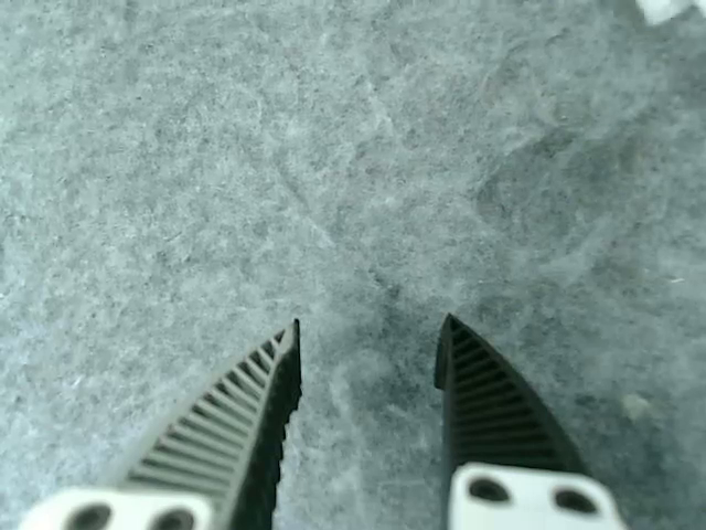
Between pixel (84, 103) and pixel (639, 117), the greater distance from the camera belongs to pixel (84, 103).
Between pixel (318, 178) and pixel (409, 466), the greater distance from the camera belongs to pixel (318, 178).
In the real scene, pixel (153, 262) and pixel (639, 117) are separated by 15.3 cm, point to point.
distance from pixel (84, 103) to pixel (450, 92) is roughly 12.8 cm
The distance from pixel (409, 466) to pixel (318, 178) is 8.9 cm.
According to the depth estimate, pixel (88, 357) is 15.8 cm from the camera.
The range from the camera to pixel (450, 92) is 15.5 cm.
